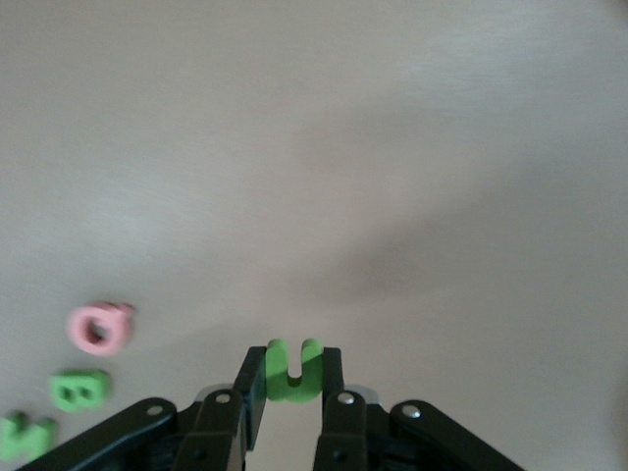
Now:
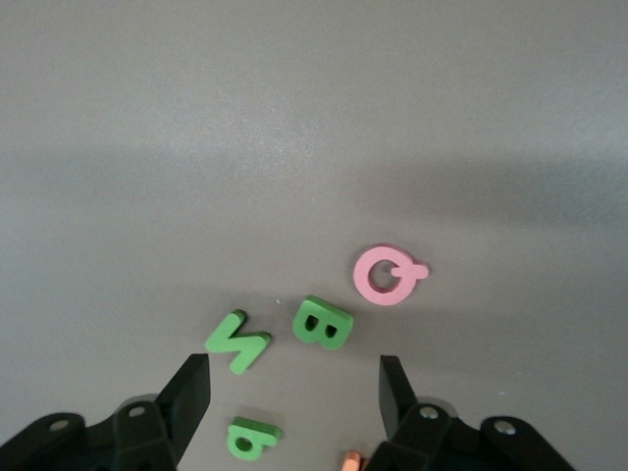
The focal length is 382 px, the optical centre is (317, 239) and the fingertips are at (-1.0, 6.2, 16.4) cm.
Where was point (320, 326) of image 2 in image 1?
[74, 393]
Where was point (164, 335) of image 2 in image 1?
out of view
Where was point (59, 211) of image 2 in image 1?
out of view
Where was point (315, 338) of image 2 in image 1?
[77, 405]
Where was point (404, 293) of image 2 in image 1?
[116, 337]
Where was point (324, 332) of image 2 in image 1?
[82, 397]
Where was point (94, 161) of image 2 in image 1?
out of view
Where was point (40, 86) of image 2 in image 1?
out of view
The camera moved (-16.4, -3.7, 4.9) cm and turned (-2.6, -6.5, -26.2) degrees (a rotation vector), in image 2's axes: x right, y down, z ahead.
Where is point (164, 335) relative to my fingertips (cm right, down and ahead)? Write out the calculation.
Match in image 1: out of view, so can't triangulate
Depth by eye ≈ 24.7 cm
Right of the camera = (x − centre x) × depth / focal length = (164 − 317) × 24.7 / 382 = -9.9 cm
Down from the camera = (y − centre y) × depth / focal length = (335 − 239) × 24.7 / 382 = 6.2 cm
From the fingertips = (right, down, depth) − fingertips = (-9.9, 6.2, 24.7) − (-1.0, 6.2, 16.4) = (-8.9, 0.0, 8.3) cm
Between the fingers? no
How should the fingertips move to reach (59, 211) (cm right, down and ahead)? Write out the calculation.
Match in image 1: out of view, so can't triangulate
Depth by eye ≈ 24.3 cm
Right of the camera ≈ -16.6 cm
Down from the camera ≈ -1.8 cm
From the fingertips = (right, down, depth) − fingertips = (-16.6, -1.8, 24.3) − (-1.0, 6.2, 16.4) = (-15.6, -8.0, 7.9) cm
Between the fingers? no
